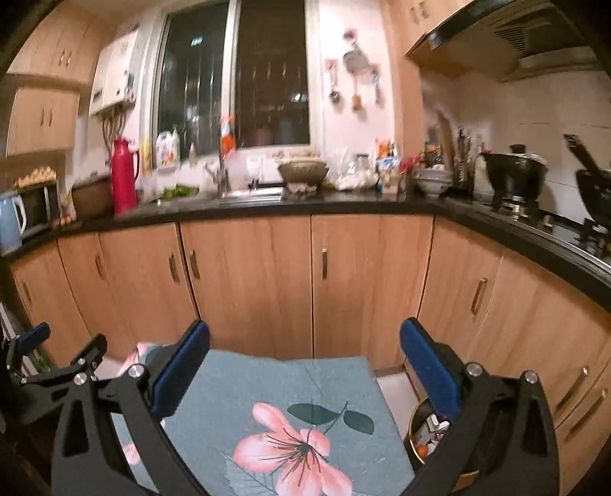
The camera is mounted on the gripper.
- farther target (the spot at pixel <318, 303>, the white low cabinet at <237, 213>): Not in view.
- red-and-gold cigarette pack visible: 0.
- less depth (the spot at pixel <367, 183> vs the bin at <420, 439>): The bin at <420, 439>.
